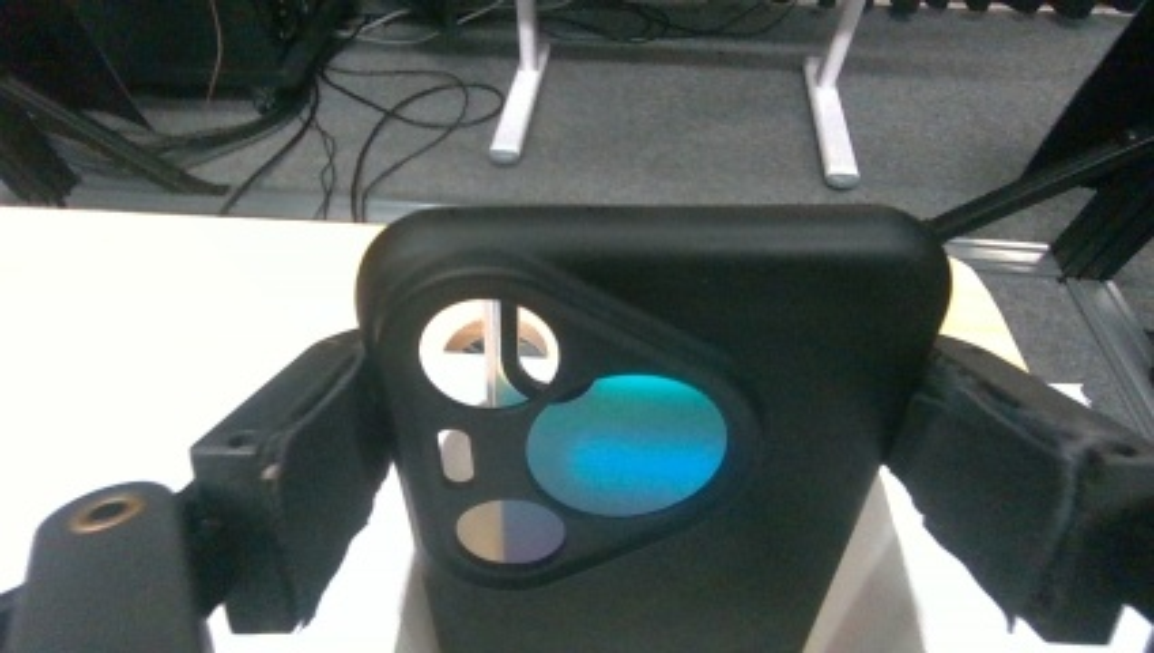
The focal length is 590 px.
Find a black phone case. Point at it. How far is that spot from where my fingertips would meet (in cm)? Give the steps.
Where the fingertips would meet: at (622, 359), depth ~ 11.2 cm
Black phone case: at (654, 450), depth ~ 8.6 cm
Forward = object depth - fingertip depth = 8.6 - 11.2 = -2.6 cm
Right of the fingertips ~ 0.3 cm
Down from the fingertips ~ 1.2 cm
Distance = sqrt(forward**2 + right**2 + down**2) = sqrt((-2.6)**2 + 0.3**2 + 1.2**2) = 2.9 cm
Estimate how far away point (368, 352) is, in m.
0.081
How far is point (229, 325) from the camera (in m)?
0.272
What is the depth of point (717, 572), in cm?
9.9
